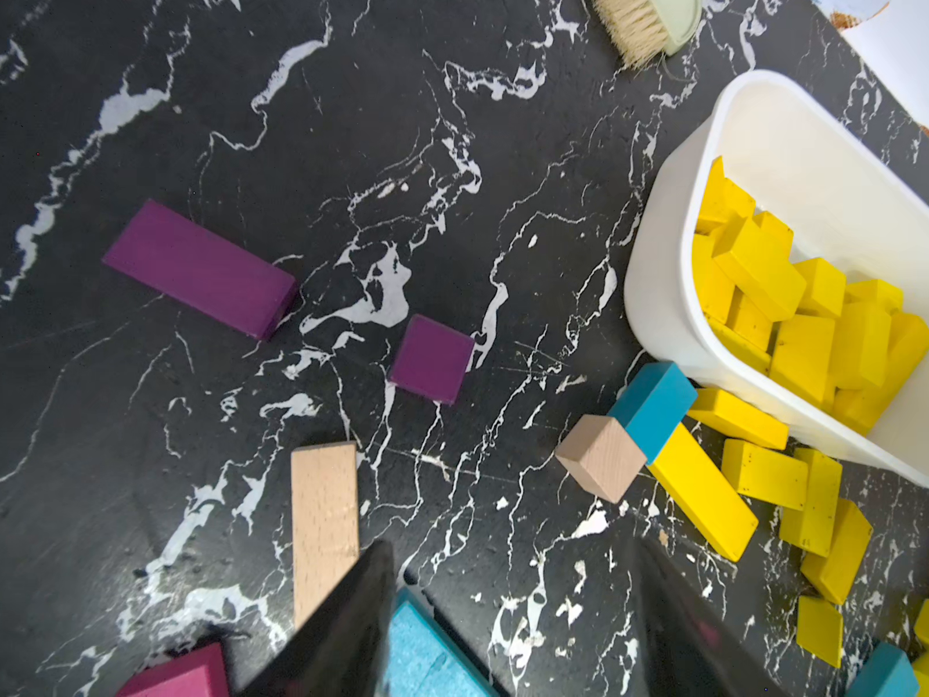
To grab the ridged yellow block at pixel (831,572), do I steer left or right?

right

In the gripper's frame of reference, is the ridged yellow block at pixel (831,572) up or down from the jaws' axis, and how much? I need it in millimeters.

down 156 millimeters

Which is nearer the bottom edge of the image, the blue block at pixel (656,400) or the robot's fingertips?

the robot's fingertips

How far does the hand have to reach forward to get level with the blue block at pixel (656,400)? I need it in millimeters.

112 millimeters

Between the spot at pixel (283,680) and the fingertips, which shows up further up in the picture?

the fingertips

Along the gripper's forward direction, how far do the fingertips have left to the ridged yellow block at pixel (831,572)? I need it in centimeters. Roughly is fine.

10 centimeters

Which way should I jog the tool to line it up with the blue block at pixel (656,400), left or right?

right

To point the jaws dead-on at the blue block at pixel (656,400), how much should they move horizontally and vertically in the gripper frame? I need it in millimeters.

right 76 millimeters, down 34 millimeters

